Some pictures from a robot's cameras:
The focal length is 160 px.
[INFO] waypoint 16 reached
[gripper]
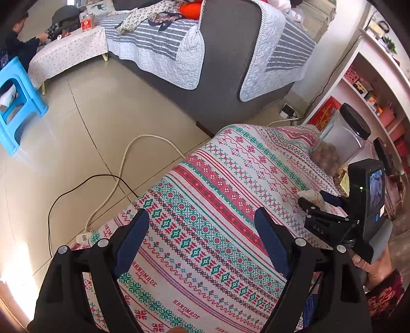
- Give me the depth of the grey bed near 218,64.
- 369 millimetres
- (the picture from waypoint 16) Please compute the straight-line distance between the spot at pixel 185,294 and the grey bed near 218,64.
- 501 millimetres
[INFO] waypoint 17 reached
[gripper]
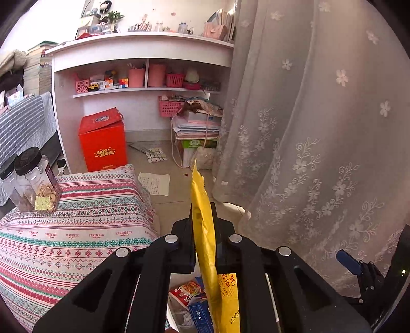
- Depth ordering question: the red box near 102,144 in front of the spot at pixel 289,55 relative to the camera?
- no
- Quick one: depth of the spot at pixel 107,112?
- 816 millimetres
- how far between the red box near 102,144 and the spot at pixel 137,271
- 825 millimetres
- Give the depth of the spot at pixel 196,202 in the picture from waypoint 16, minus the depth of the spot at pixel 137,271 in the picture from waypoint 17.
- 147 millimetres
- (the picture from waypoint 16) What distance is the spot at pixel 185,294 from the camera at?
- 149 millimetres
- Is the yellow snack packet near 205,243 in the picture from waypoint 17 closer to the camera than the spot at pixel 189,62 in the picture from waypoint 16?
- yes
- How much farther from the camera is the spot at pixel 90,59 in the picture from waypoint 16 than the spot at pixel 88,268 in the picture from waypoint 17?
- 647 millimetres
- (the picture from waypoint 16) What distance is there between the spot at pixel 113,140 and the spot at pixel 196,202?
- 486 millimetres
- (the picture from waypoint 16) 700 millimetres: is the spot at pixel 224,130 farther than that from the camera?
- no
